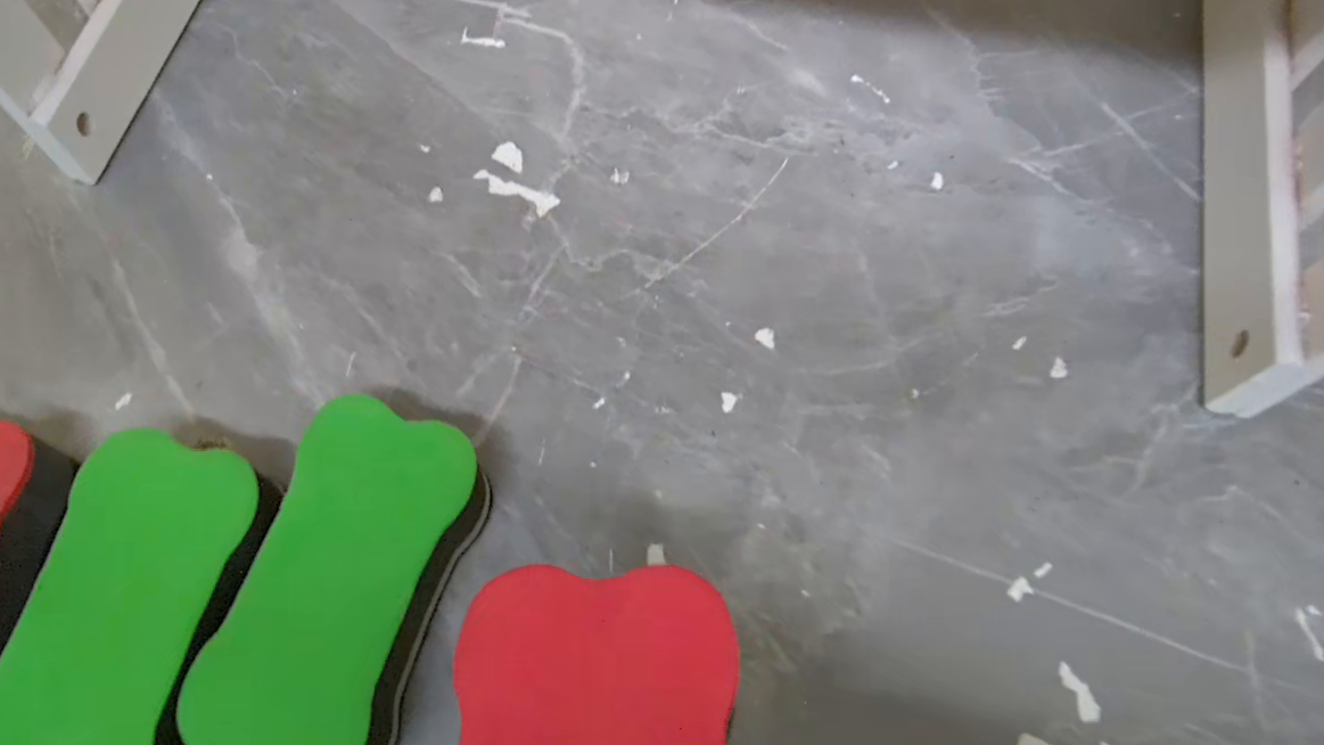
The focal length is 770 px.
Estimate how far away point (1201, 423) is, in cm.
16.7
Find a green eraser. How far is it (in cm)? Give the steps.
Position in the image: (296, 679)
Edge pixels: (254, 563), (422, 632)
Size in the image = sqrt((422 - 254)^2 + (632 - 563)^2) = 182 px
Physical size: about 3.6 cm
Distance = focal length * physical size / size in the image = 770 * 3.6 / 182 = 15.2 cm
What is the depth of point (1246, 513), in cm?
16.1
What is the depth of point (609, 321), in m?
0.18
